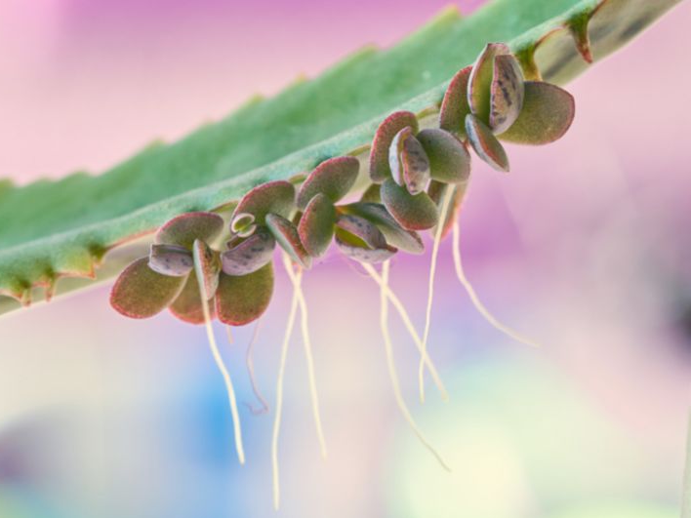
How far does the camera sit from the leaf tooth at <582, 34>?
82 millimetres

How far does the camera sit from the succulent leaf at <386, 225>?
87 millimetres

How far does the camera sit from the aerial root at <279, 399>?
93 millimetres

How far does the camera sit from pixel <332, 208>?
86 millimetres

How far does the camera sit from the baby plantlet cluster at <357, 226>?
86 millimetres

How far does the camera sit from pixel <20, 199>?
119 millimetres

